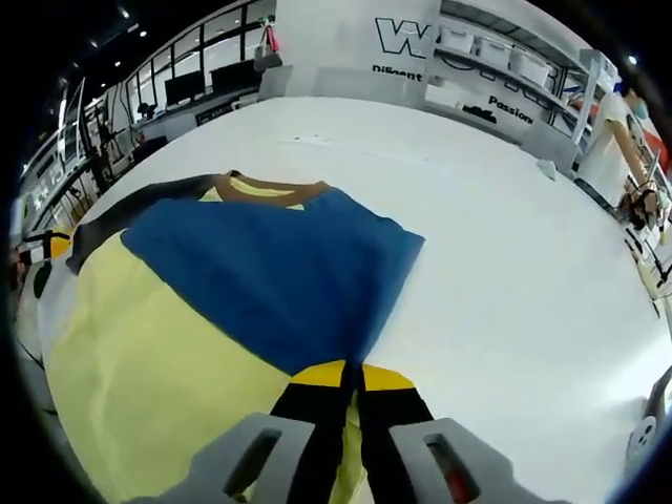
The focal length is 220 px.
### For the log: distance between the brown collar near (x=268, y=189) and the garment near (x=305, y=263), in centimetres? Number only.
12.1

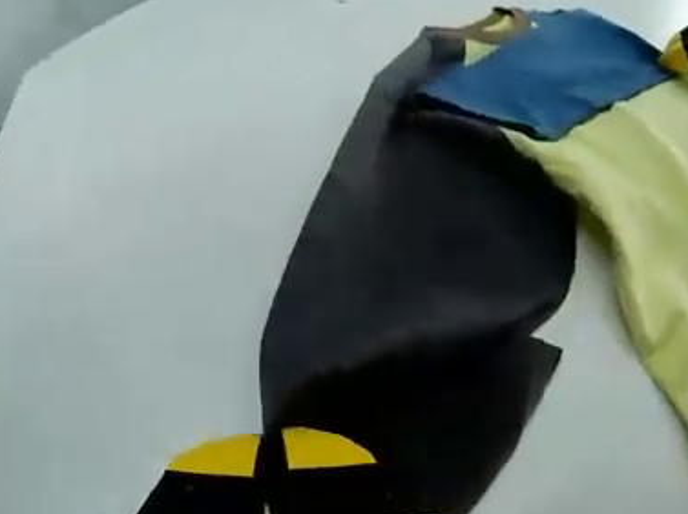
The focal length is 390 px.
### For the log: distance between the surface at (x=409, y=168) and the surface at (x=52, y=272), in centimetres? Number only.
23.3

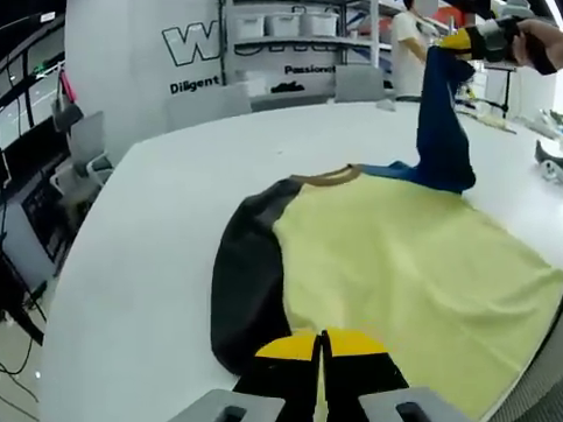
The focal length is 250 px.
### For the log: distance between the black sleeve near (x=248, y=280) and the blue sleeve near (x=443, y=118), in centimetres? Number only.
34.4

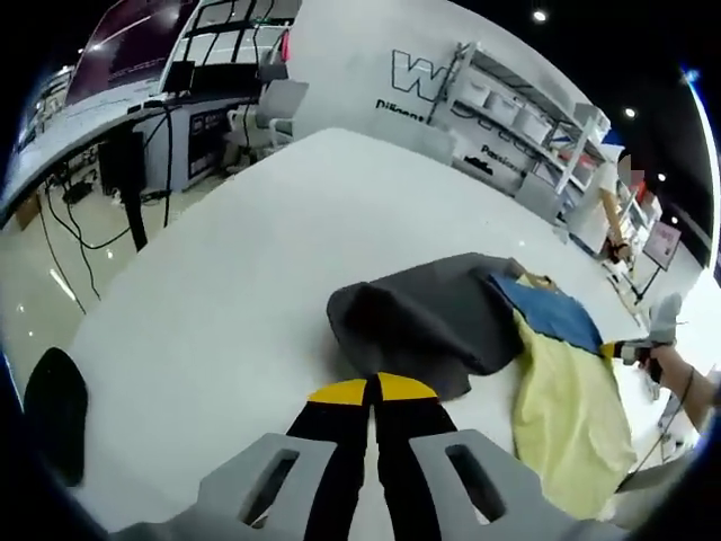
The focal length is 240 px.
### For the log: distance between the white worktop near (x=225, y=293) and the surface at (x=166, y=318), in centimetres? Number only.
5.4

